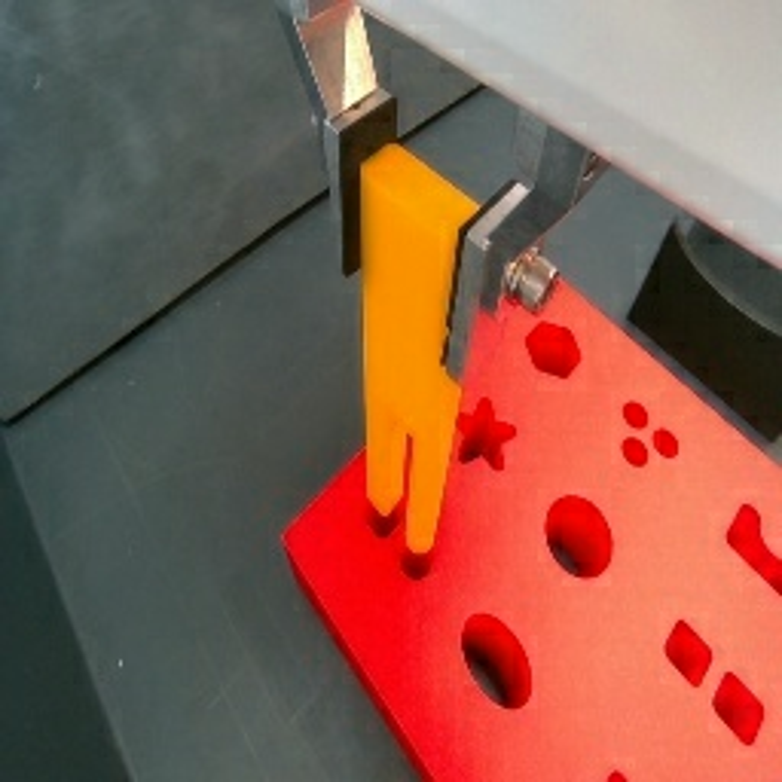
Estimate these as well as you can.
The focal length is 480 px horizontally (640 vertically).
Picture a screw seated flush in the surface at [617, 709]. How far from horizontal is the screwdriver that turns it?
90°
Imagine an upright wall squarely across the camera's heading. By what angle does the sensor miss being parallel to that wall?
55°
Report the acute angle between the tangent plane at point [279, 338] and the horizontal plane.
0°
